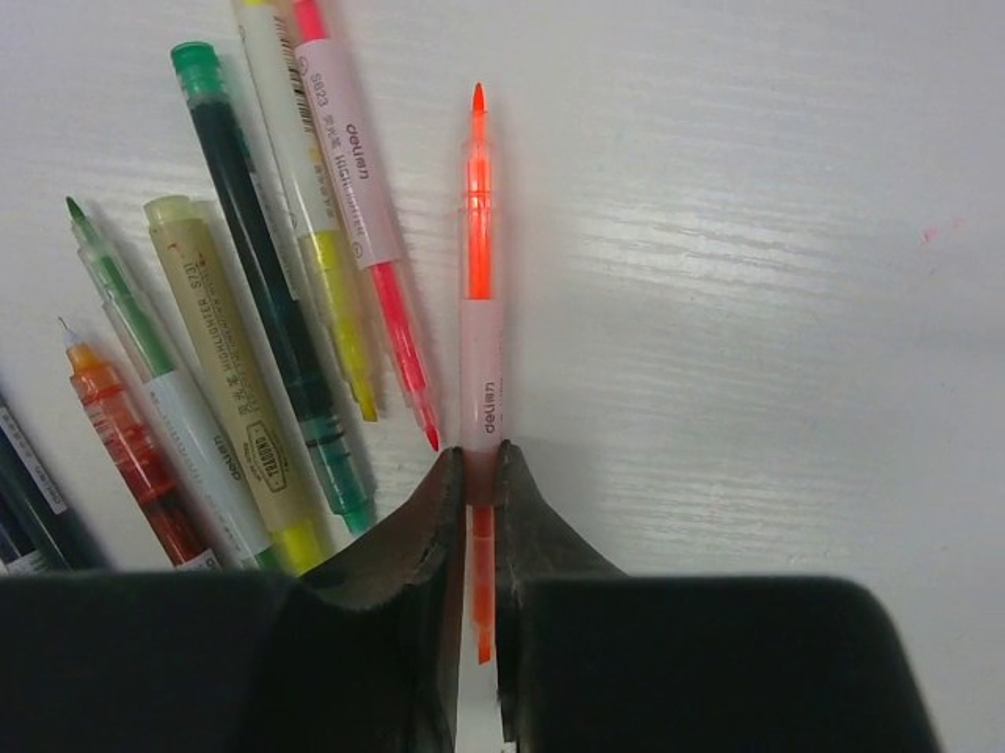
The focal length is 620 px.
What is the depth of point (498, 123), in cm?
13.8
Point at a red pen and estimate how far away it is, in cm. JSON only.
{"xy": [322, 55], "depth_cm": 13.1}
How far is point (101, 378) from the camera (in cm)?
14.5
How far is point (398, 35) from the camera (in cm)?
13.5
